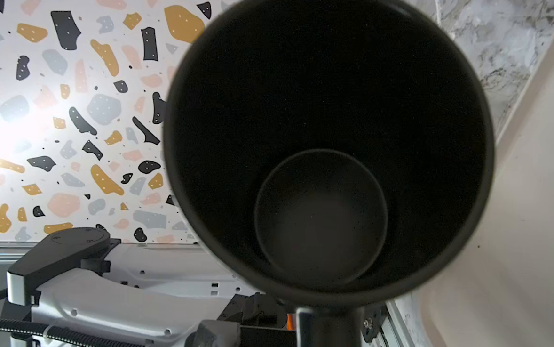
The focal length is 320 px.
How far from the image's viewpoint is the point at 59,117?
68.2cm

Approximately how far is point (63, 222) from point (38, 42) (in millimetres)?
358

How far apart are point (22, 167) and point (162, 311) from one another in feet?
1.88

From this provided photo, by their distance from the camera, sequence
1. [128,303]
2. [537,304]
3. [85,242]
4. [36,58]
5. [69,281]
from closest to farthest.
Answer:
[537,304]
[128,303]
[69,281]
[85,242]
[36,58]

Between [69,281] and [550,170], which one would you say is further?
[69,281]

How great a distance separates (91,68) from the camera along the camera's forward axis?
643 mm

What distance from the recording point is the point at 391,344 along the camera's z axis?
374mm

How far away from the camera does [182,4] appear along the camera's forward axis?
59.7cm

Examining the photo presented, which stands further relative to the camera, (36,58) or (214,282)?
(36,58)

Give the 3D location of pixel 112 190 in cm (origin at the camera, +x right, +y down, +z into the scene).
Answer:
(-34.7, 3.9, 76.1)

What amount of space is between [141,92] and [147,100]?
15mm

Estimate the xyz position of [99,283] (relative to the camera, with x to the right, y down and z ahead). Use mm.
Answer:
(-176, 106, 353)

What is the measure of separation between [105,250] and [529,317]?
0.44 m

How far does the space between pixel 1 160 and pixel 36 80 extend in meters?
0.18

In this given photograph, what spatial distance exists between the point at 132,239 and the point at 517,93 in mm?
822

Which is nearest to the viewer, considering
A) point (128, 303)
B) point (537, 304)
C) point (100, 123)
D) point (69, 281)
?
point (537, 304)

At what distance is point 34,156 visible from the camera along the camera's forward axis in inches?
28.14

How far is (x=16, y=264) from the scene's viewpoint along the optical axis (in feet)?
1.15

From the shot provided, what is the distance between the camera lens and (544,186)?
19.6 centimetres

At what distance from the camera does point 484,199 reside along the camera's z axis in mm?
61

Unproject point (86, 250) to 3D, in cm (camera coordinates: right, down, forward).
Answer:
(-20.8, 8.2, 39.3)

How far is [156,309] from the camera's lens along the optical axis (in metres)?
0.32

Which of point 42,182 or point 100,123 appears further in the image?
point 42,182
